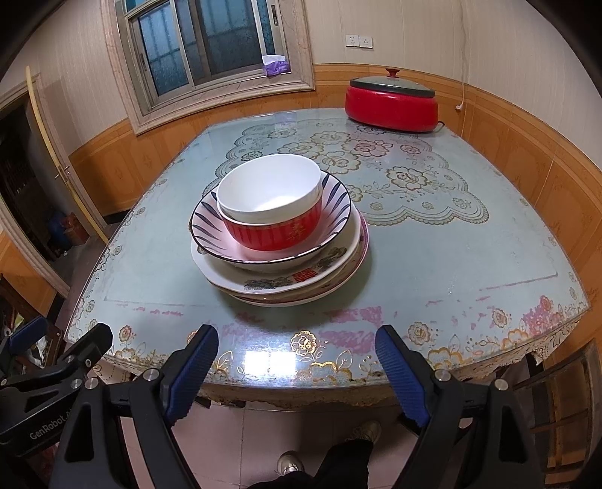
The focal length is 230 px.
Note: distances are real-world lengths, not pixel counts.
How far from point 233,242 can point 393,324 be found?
0.655ft

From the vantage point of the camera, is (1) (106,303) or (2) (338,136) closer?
(1) (106,303)

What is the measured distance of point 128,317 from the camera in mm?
256

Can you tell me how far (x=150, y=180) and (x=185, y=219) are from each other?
5.825ft

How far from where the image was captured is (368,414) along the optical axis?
784 mm

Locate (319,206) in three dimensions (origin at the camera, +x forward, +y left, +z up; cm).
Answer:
(21.8, -2.2, 5.4)

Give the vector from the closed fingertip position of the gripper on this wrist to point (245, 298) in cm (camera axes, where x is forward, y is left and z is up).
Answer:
(8.2, 4.9, 0.2)

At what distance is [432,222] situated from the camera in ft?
0.997

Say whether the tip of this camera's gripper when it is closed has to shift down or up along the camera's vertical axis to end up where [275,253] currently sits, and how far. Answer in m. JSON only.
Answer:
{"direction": "up", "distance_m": 0.045}

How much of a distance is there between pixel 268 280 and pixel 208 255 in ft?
0.245

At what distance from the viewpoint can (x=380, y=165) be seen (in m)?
0.424

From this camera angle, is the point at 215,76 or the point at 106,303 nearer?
the point at 106,303

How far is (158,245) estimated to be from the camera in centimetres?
34.3

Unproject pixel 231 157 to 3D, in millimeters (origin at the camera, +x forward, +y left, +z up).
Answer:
(530, 163, 267)

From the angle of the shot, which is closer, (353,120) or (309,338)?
(309,338)

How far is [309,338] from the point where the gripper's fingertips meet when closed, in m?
0.100

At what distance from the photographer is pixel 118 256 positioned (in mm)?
342

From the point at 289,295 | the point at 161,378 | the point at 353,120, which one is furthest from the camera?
the point at 353,120

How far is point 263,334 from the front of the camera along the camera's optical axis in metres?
0.228

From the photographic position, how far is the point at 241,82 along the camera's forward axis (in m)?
1.115

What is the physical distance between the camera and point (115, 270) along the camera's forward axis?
32.1 centimetres

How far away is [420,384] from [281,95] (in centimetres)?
158.0

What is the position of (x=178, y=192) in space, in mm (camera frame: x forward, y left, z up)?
(451, 260, 155)

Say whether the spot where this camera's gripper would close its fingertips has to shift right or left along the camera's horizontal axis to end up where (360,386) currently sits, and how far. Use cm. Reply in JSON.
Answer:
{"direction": "right", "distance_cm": 5.7}

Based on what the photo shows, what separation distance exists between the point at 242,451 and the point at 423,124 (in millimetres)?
1369

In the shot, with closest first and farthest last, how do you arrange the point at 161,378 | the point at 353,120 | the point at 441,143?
the point at 161,378 < the point at 441,143 < the point at 353,120

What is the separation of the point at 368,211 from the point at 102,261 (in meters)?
0.503
